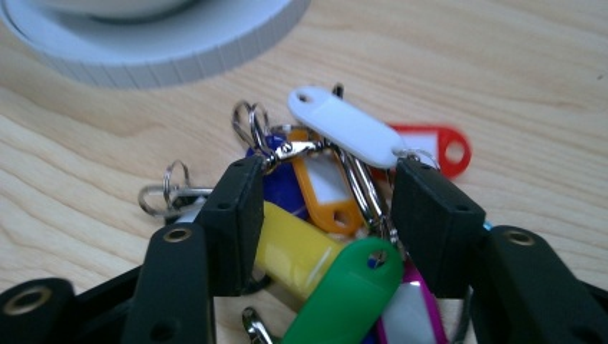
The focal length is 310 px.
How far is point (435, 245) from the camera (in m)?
0.071
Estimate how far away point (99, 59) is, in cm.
13.7
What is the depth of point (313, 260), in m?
0.096
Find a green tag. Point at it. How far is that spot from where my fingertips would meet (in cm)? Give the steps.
Where the fingertips would meet: at (328, 190), depth ~ 11.2 cm
Green tag: at (340, 311), depth ~ 8.6 cm
Ahead = object depth - fingertip depth = 8.6 - 11.2 = -2.6 cm
Right of the fingertips ~ 0.1 cm
Down from the fingertips ~ 3.2 cm
Total distance = sqrt(ahead**2 + right**2 + down**2) = sqrt((-2.6)**2 + 0.1**2 + 3.2**2) = 4.1 cm
